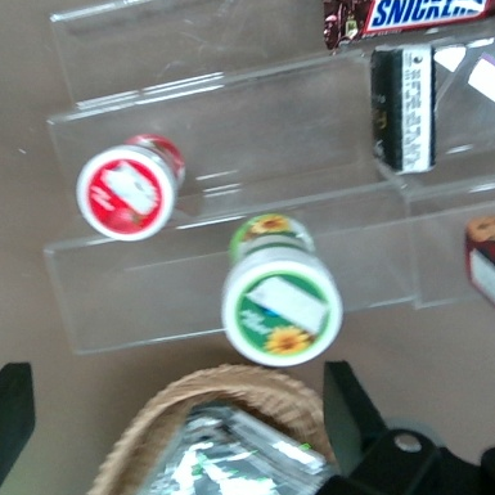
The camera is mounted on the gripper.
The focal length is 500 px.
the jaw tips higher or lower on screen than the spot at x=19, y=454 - higher
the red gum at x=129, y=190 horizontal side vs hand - left
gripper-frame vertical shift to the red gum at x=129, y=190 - 3.9 cm up
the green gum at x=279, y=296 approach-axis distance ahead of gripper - 7.6 cm
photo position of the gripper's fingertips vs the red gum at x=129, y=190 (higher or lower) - lower
